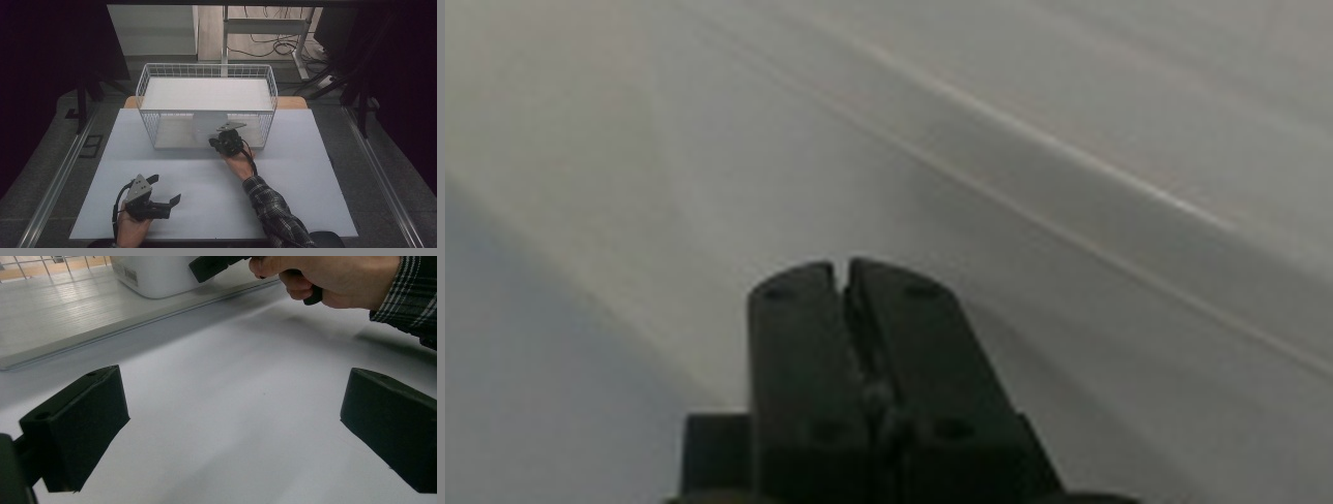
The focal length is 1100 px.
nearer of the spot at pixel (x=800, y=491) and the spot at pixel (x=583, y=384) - The spot at pixel (x=800, y=491)
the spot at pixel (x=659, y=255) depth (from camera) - 16.4 centimeters
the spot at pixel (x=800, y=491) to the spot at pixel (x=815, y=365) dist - 1.3 centimeters
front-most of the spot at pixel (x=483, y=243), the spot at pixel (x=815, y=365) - The spot at pixel (x=815, y=365)
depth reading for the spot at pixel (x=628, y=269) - 16.2 centimeters
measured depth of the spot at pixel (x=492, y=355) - 16.6 centimeters
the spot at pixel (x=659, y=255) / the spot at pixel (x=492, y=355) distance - 3.2 centimeters
